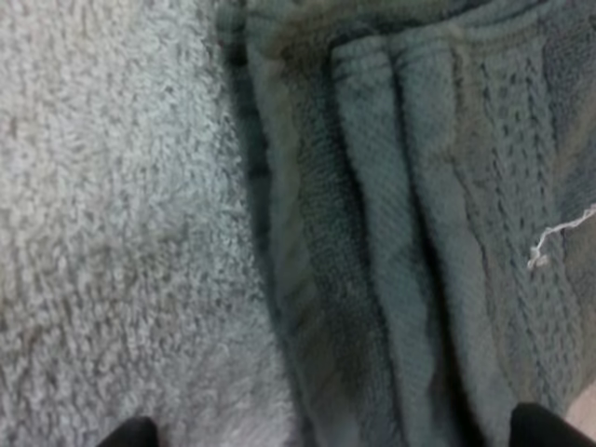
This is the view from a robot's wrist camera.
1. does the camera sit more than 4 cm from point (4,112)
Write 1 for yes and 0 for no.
1
